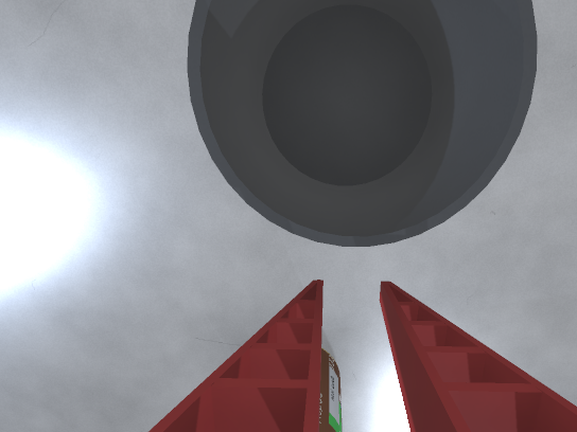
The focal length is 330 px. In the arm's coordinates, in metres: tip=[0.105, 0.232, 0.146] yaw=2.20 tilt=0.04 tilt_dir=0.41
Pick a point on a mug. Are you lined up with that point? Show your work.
Mug: pixel (361, 94)
Spot straight below the gripper: (345, 242)
Gap right in the image ≈ 0.004 m
Gap up in the image ≈ 0.071 m
Image right, in the arm's axes = (cos(yaw), sin(yaw)) = (cos(2.20), sin(2.20)) = (-0.589, 0.808)
Image up, in the arm's axes = (-sin(yaw), cos(yaw)) = (-0.808, -0.589)
Move = gap right × image right + gap up × image up = 0.004 × (-0.589, 0.808) + 0.071 × (-0.808, -0.589) = (-0.060, -0.039) m
Target = tip + move = (0.105, 0.232) + (-0.060, -0.039) = (0.045, 0.193) m
Distance to move = √((-0.060)² + (-0.039)²) = 0.072 m
Lined up (within 0.02 m)? 0.072 ≥ 0.02, so no
